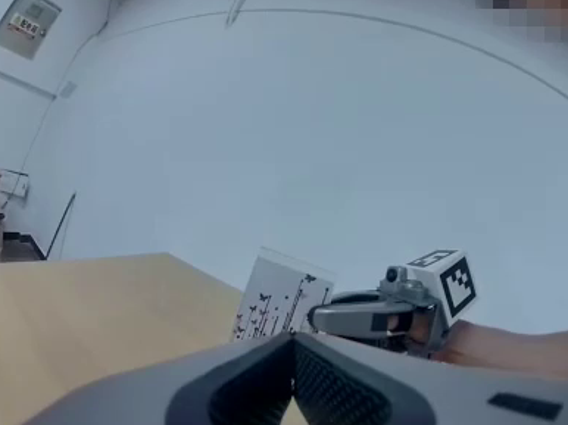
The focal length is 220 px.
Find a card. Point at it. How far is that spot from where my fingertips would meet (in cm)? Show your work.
Where the fingertips would meet: pixel (302, 324), depth: about 11.0 cm
Card: pixel (278, 297), depth: about 20.6 cm
Ahead = object depth - fingertip depth = 20.6 - 11.0 = 9.6 cm
Right of the fingertips: about -1.6 cm
Down from the fingertips: about 1.9 cm
Distance = sqrt(ahead^2 + right^2 + down^2) = sqrt(9.6^2 + (-1.6)^2 + 1.9^2) = 9.9 cm
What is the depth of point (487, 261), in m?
0.63
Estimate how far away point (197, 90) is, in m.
0.91
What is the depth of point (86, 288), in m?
0.43
